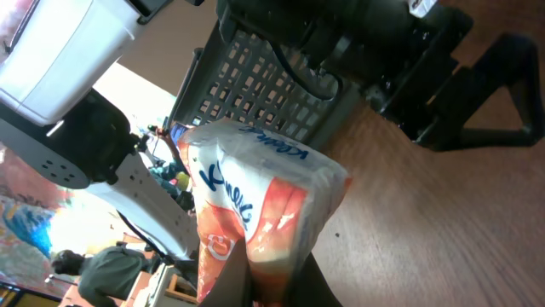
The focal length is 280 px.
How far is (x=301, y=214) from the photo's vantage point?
7.1 centimetres

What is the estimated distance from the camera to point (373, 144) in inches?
15.61

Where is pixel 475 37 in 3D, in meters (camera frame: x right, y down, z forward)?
(0.235, -0.132, 0.312)

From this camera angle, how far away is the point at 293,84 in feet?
1.585

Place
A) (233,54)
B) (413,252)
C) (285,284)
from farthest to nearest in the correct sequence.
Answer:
(233,54)
(413,252)
(285,284)

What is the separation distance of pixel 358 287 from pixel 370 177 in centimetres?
13.7

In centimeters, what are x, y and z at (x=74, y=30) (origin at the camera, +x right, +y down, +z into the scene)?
(-13.6, -8.5, 19.0)

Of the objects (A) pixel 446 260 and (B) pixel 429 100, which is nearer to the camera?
(B) pixel 429 100

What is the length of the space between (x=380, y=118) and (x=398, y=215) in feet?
0.550

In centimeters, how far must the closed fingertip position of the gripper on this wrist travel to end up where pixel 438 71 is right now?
13.5

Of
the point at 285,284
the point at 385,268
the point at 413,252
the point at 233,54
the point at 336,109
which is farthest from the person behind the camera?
the point at 336,109

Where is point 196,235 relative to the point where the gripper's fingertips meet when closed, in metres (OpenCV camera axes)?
(-0.120, 0.100, 0.354)

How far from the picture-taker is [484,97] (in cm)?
14.0

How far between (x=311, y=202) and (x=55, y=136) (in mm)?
301

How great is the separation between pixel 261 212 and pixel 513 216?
220 millimetres

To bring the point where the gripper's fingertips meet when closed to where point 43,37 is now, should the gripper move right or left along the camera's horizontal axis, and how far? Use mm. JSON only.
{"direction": "left", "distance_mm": 166}

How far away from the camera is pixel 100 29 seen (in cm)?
18.5

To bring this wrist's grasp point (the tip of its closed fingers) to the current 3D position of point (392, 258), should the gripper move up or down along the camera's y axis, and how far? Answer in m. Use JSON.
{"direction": "down", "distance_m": 0.072}

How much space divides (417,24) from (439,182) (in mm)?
168

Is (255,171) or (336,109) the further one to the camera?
(336,109)

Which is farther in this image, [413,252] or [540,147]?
[413,252]

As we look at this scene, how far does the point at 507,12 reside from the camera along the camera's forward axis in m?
0.290

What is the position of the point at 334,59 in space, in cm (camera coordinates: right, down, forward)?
(4.1, -5.9, 17.4)

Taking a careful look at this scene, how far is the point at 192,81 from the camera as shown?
0.457 m

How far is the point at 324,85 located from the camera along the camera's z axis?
48.6 centimetres

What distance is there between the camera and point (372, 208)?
0.337 meters

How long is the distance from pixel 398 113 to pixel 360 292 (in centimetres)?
21.5
